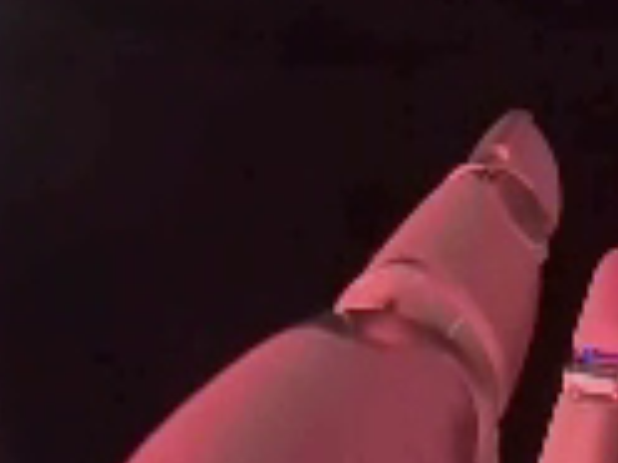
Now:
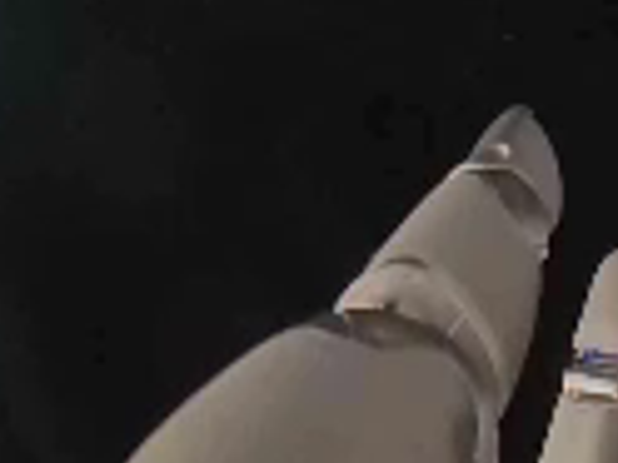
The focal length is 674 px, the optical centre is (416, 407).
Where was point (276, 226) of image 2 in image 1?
[256, 322]
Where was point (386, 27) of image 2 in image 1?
[370, 121]
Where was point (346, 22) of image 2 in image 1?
[331, 114]
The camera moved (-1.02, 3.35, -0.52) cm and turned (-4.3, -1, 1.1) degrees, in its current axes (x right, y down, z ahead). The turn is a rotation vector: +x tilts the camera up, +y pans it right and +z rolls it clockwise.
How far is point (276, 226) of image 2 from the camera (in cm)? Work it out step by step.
In image 1: (256, 322)
Lens distortion: too large to triangulate
Estimated depth ≈ 69.8 cm
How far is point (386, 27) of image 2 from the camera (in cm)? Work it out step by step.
In image 1: (370, 121)
Lens distortion: too large to triangulate
Estimated depth ≈ 70.1 cm
